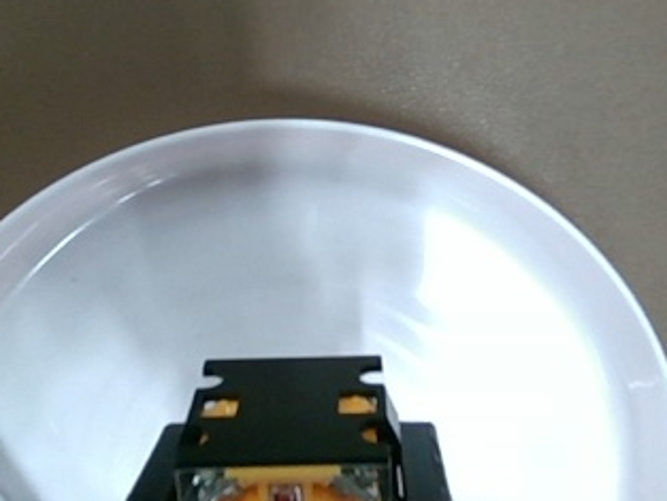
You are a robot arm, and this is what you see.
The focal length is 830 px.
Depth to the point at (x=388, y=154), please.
17.7 centimetres
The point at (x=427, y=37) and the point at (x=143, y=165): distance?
6.8 centimetres
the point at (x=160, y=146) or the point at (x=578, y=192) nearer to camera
The point at (x=160, y=146)
